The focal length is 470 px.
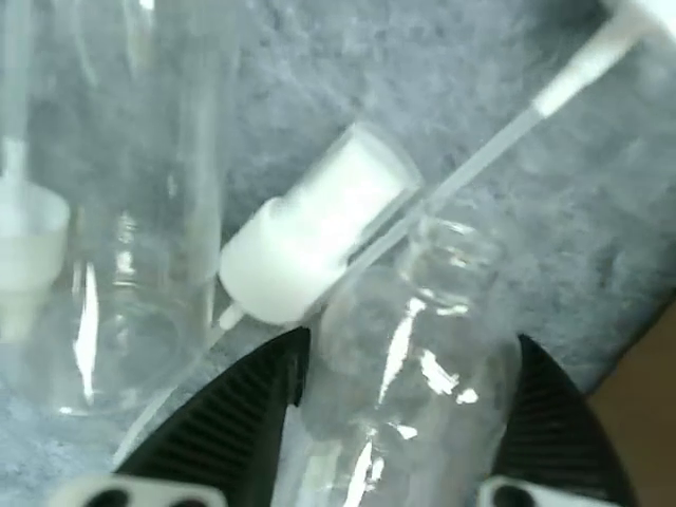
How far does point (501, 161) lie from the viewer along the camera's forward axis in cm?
10.0

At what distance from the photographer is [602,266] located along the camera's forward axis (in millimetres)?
109

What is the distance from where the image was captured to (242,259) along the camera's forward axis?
0.099 m

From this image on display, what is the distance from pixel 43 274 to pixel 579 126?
0.408 feet

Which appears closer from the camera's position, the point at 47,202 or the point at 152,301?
the point at 47,202

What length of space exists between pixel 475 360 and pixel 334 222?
4.4cm

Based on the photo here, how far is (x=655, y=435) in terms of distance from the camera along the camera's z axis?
9.8 cm

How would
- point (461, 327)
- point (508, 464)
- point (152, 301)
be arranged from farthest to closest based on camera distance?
point (152, 301) > point (461, 327) > point (508, 464)

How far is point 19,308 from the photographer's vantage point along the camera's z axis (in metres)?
0.121

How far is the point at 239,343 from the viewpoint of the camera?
13.4cm

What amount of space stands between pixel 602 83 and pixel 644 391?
6.7 cm

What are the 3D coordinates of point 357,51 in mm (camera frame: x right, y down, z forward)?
(1, -39, 92)

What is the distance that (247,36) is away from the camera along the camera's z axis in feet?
0.307

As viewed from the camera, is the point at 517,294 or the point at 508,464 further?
the point at 517,294

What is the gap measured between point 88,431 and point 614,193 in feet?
0.566

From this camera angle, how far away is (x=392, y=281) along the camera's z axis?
10.5 cm

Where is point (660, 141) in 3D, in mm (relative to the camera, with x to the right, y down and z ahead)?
(61, -22, 94)

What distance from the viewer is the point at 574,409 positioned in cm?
9.2

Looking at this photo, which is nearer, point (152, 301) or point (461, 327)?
point (461, 327)

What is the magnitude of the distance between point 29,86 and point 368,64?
0.243ft

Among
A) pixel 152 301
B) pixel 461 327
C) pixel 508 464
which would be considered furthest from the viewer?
pixel 152 301

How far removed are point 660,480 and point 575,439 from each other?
0.024m

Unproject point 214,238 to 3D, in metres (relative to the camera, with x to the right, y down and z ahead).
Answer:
(-0.034, -0.004, 0.117)
